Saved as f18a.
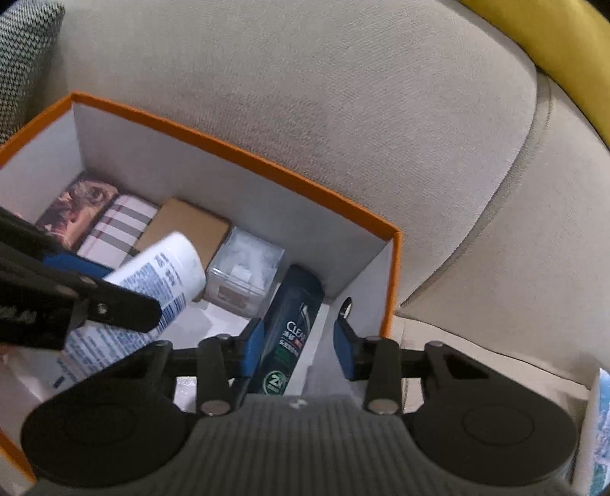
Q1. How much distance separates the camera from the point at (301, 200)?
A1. Roughly 0.223 meters.

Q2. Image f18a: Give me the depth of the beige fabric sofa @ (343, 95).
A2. About 0.223 meters from the camera.

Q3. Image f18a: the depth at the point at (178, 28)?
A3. Somewhere near 0.199 meters.

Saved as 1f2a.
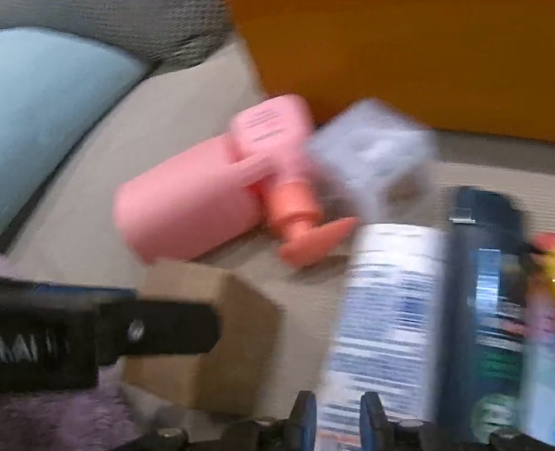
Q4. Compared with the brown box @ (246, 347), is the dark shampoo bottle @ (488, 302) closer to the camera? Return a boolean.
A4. true

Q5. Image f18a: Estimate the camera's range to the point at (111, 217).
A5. The camera is 0.243 meters from the point at (111, 217).

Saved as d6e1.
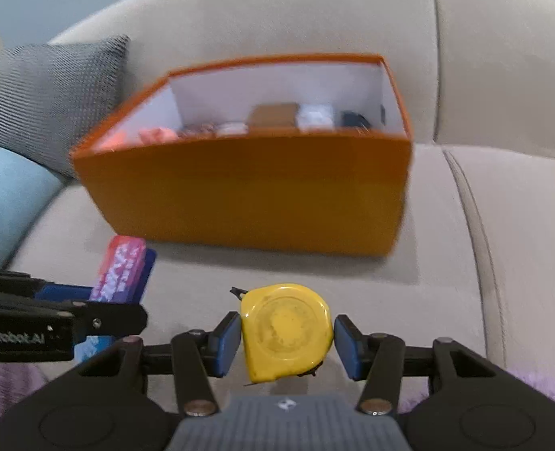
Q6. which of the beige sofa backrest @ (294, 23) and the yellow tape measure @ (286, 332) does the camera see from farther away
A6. That would be the beige sofa backrest.

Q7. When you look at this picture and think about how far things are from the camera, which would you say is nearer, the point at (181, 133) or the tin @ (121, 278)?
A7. The tin @ (121, 278) is nearer.

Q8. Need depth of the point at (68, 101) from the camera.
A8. The point at (68, 101) sits about 0.423 meters away.

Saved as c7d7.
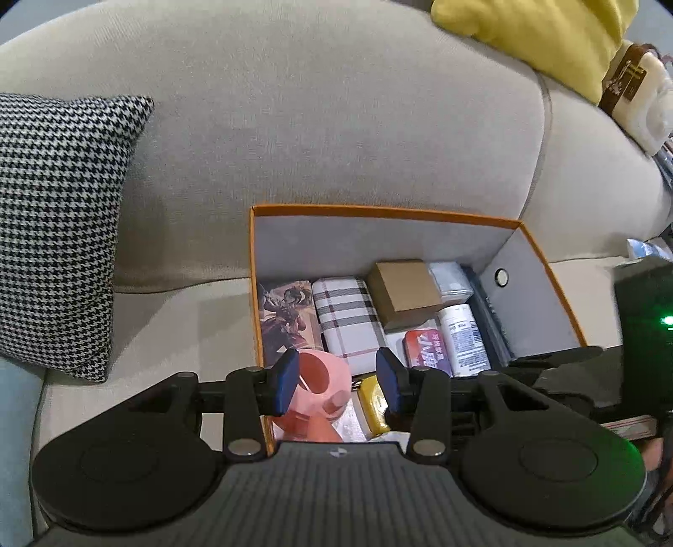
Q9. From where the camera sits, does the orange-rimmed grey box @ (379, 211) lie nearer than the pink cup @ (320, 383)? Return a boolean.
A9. false

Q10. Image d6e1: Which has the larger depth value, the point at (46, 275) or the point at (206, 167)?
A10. The point at (46, 275) is deeper.

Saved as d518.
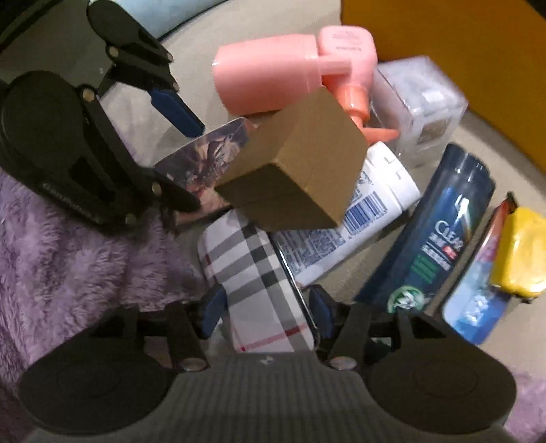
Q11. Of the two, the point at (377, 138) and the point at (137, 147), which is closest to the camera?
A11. The nearer one is the point at (377, 138).

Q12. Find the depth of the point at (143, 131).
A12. 0.197 meters, roughly.

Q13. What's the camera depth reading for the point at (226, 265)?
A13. Roughly 0.136 meters.

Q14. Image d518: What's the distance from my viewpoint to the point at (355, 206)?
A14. 0.121 meters or so.

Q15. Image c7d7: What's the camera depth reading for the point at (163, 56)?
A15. It's about 0.175 meters away.

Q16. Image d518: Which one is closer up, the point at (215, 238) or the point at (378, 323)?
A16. It's the point at (378, 323).

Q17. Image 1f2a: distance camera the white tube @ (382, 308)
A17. Its depth is about 0.164 meters.

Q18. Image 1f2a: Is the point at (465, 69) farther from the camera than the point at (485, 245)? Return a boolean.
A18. true

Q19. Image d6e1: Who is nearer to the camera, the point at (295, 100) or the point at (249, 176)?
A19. The closer one is the point at (249, 176).

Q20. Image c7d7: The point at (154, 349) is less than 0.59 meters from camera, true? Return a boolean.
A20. true

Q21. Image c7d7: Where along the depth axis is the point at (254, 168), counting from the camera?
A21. Approximately 0.255 meters.

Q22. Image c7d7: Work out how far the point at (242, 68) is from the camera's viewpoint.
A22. 0.204 meters or so.

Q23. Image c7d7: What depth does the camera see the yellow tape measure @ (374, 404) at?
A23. 0.249 meters, roughly.

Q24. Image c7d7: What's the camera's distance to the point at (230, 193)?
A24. Looks like 0.262 meters.

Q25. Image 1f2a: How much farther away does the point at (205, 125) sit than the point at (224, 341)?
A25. It's 0.174 meters farther away.

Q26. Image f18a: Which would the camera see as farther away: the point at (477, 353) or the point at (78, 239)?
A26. The point at (477, 353), by depth.

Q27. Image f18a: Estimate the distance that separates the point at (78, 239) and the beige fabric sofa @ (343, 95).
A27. They're about 0.288 meters apart.

